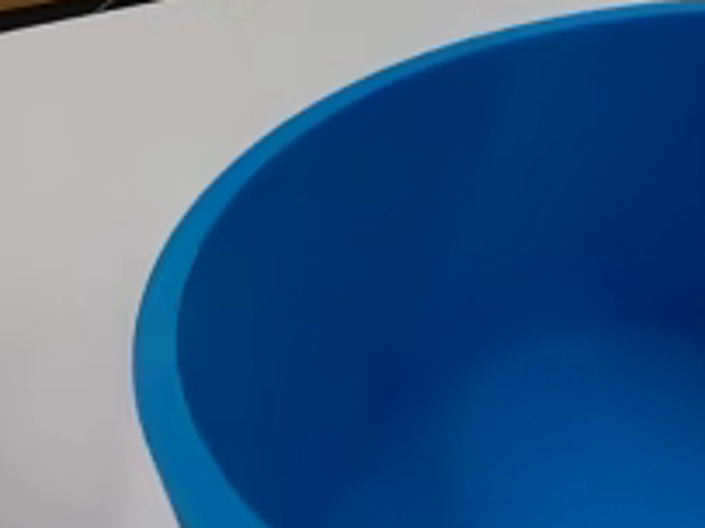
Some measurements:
- What's the z-distance of point <456, 363> from the camera?
A) 45.6 centimeters
B) 161.7 centimeters
C) 85.9 centimeters
D) 24.2 centimeters
- D
- Kindly provide the distance between point <574, 401> and point <456, 363>.
A) 1.7 centimeters
B) 2.9 centimeters
- B
- Camera distance of point <574, 401>?
A) 52.8 centimeters
B) 24.3 centimeters
- B
- Find the depth of point <668, 71>.
A) 21.4 centimeters
B) 13.6 centimeters
- A
